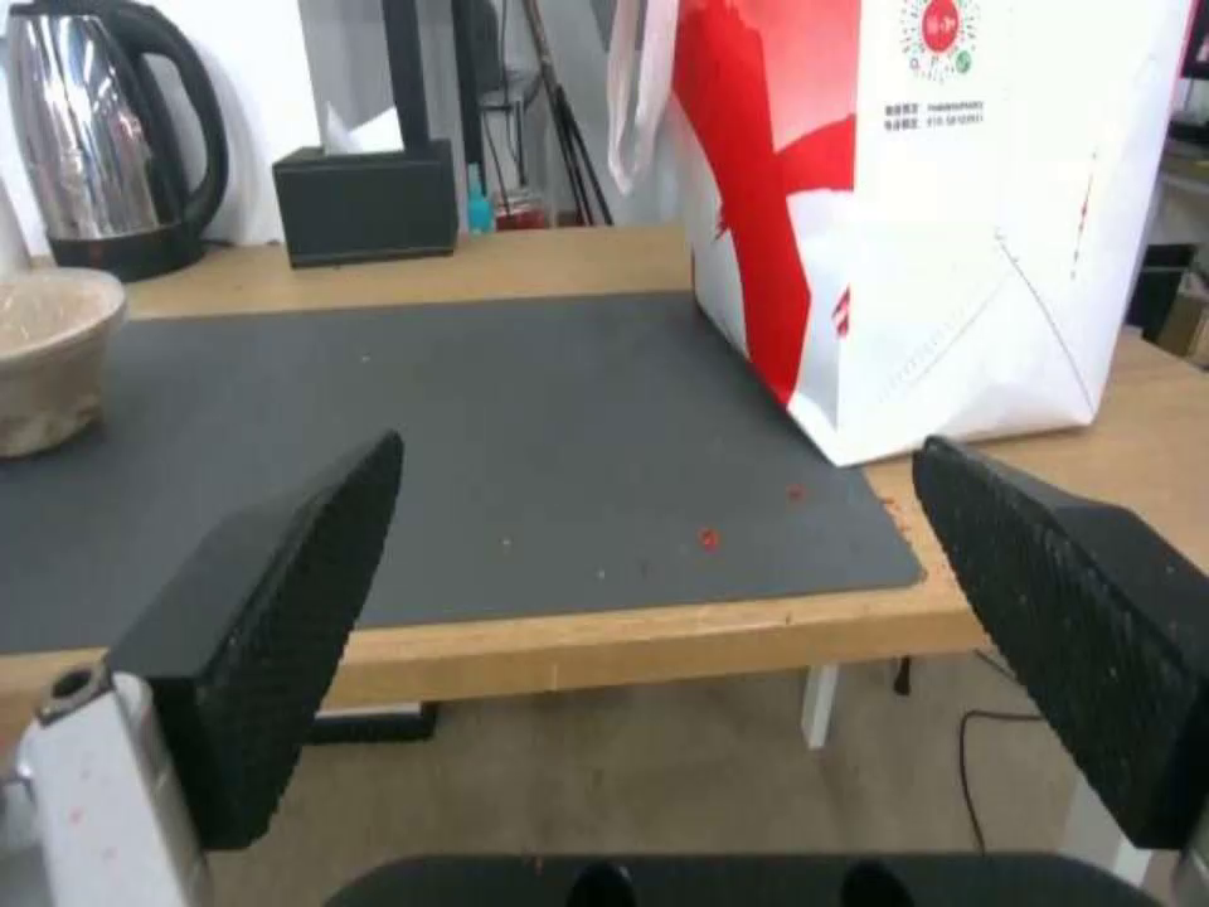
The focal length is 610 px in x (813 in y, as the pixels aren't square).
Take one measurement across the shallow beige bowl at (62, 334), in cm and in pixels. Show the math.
Real span ~ 12.5 cm
Edge pixels: (62, 268), (62, 441)
Apparent span = 441 - 268 = 173 px
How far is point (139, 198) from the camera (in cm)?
72.1
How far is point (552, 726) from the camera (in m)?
1.283
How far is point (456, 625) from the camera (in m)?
0.299
